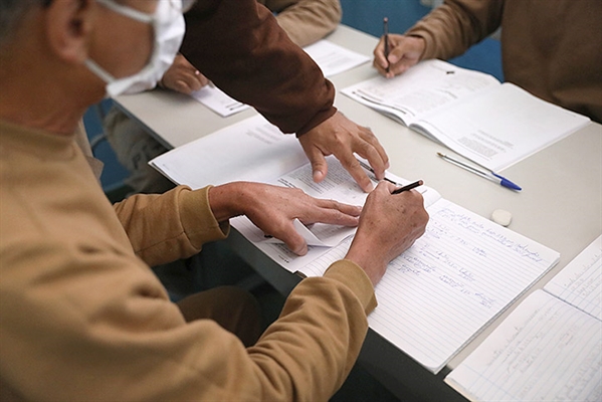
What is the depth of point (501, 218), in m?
0.896
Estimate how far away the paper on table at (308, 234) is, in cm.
86.3
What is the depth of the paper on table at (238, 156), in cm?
107.9
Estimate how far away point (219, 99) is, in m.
1.281
